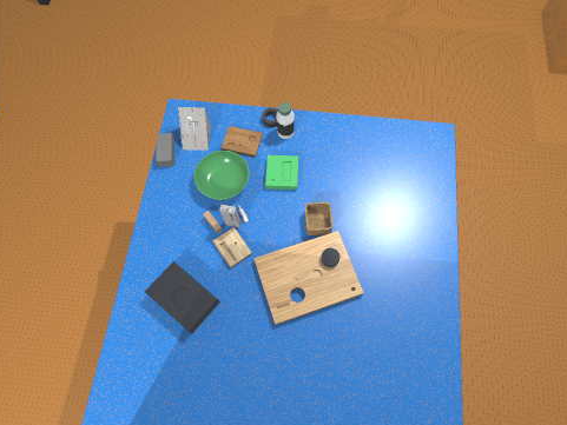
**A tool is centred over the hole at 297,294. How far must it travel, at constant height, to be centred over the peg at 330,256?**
~115 mm

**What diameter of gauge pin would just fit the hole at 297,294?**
~35 mm

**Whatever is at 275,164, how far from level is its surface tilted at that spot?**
~1 deg

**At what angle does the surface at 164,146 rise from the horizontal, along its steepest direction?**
~0 deg

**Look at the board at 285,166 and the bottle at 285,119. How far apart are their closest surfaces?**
~61 mm

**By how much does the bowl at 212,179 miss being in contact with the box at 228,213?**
~40 mm

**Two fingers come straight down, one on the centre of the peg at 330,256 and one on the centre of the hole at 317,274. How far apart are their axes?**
~49 mm

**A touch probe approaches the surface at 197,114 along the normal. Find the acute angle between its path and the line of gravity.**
~48 deg

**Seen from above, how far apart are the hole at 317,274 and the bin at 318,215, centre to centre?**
~139 mm

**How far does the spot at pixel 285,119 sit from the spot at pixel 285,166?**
~117 mm

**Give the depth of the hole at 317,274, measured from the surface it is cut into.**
~6 mm

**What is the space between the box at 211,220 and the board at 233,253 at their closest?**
~12 mm

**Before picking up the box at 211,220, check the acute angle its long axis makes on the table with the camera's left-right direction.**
~52 deg

